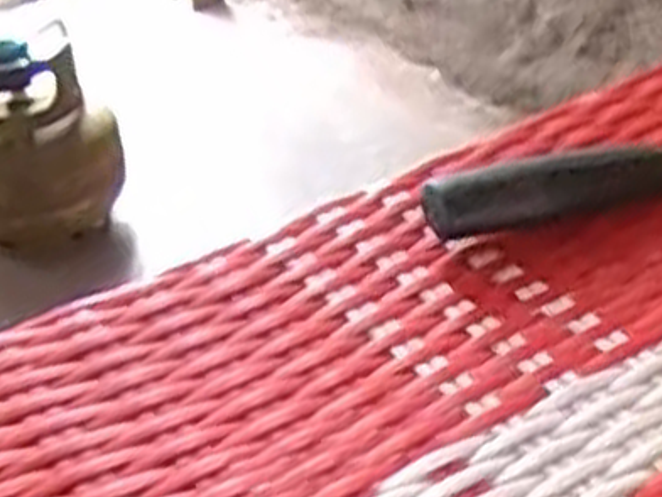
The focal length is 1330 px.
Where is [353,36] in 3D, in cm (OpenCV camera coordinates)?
(4.0, -37.6, 237.8)

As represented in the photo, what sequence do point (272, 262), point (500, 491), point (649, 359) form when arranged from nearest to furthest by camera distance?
1. point (500, 491)
2. point (649, 359)
3. point (272, 262)

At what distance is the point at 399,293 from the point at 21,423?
144mm

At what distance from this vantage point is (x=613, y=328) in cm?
46.7

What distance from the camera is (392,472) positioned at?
1.338ft

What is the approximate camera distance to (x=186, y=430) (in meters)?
0.423

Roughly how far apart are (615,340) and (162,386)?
0.509 feet

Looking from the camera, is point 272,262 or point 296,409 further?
point 272,262

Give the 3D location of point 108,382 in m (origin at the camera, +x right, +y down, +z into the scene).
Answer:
(-0.074, 0.045, 0.440)

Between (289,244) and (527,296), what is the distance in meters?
0.093

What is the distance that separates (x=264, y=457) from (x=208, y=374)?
46mm

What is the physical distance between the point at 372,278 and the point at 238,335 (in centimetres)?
5.9

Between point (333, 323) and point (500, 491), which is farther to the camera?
point (333, 323)

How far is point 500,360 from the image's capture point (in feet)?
1.484

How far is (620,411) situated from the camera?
0.426 metres

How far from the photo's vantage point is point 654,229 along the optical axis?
50.4 cm

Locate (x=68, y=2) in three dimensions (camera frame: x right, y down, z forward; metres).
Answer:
(-0.500, -0.467, 2.536)

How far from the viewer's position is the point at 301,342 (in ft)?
1.511

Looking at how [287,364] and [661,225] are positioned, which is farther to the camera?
[661,225]

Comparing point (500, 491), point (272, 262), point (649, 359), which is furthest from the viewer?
point (272, 262)

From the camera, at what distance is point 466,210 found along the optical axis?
507 mm

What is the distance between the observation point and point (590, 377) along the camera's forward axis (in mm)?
442
